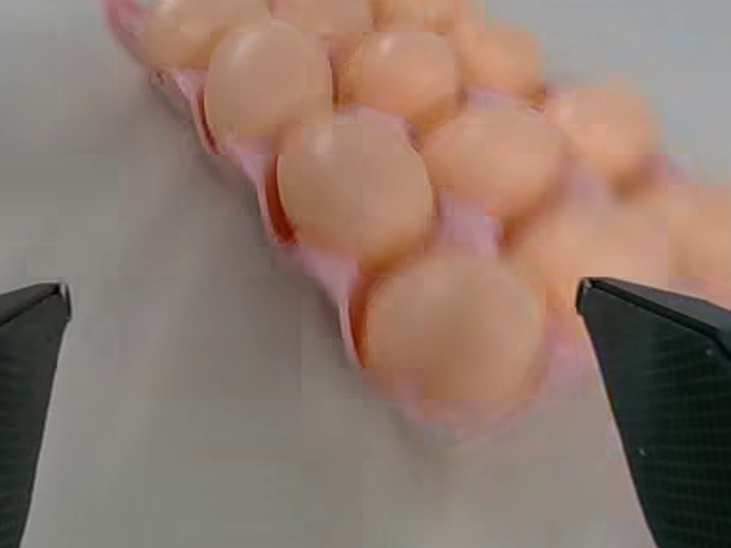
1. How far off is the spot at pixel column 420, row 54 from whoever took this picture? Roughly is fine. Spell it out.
Twenty-four centimetres.
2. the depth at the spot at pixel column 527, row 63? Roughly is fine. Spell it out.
Twenty-nine centimetres.
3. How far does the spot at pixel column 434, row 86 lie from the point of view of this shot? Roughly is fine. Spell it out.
Twenty-five centimetres.
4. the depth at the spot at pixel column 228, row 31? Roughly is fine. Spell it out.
Twenty-six centimetres.
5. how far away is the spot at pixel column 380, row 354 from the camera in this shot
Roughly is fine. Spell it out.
Nineteen centimetres.
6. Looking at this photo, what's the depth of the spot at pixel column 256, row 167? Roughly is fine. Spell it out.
Twenty-three centimetres.
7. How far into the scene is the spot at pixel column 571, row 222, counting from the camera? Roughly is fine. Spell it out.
Twenty-one centimetres.
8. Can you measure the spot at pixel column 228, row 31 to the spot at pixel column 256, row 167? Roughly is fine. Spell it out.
Six centimetres.
